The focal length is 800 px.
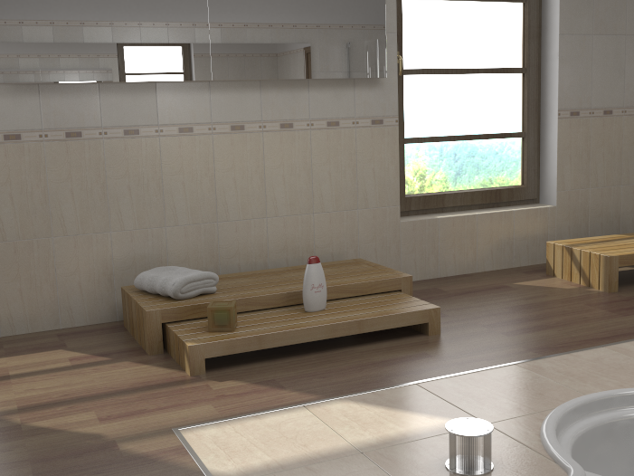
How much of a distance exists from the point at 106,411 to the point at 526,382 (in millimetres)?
1677

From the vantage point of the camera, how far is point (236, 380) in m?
3.40

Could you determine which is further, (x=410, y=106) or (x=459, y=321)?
(x=410, y=106)

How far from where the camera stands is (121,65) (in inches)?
166

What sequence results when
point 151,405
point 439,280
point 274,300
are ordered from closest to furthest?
1. point 151,405
2. point 274,300
3. point 439,280

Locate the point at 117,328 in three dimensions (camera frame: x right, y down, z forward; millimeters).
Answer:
(-1072, 488, 4307)

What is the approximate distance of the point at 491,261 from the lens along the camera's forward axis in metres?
5.47

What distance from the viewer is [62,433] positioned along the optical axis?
2.90 m

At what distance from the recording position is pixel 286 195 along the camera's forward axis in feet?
15.7

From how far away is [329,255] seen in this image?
16.3 ft

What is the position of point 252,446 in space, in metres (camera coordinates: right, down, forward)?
(-0.22, 0.71, 2.72)

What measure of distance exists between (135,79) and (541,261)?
3.06 metres

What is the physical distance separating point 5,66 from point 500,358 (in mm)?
2770

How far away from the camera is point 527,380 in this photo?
10.7ft

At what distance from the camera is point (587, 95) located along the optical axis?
5621mm

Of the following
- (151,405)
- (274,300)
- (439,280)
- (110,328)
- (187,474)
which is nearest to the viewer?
(187,474)

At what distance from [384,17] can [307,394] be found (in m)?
2.56

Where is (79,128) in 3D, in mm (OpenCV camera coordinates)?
(-1257, -576, 4254)

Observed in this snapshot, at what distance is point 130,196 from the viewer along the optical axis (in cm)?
441

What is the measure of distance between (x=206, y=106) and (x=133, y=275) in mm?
1031

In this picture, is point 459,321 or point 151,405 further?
point 459,321

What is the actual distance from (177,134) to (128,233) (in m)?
0.61

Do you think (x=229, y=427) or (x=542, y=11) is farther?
(x=542, y=11)
